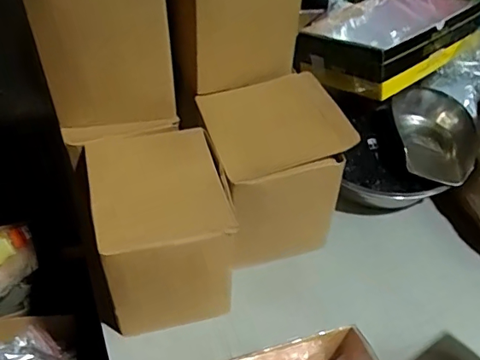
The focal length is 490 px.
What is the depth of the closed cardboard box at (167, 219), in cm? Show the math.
Opposite edges: (143, 134), (181, 325)
Actual size: about 24.1 cm
Apparent size = sqrt((181 - 143)^2 + (325 - 134)^2) = 195 px
Distance from the camera = focal length * actual size / apparent size = 490 * 24.1 / 195 = 60.6 cm
